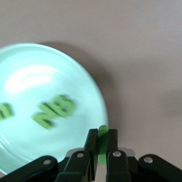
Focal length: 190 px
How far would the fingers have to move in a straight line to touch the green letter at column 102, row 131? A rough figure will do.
Roughly 0.02 meters
